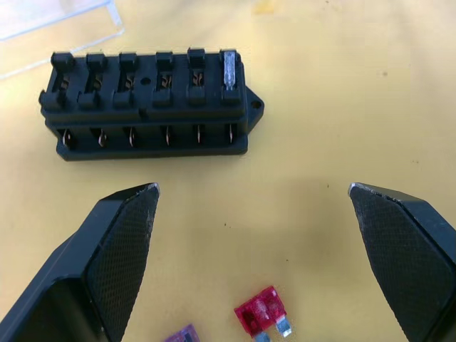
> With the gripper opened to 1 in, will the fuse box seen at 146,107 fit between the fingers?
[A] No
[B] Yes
A
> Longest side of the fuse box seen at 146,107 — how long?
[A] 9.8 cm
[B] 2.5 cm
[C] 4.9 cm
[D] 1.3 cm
A
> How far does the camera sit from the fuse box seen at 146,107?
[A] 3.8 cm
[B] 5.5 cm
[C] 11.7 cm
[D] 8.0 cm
C
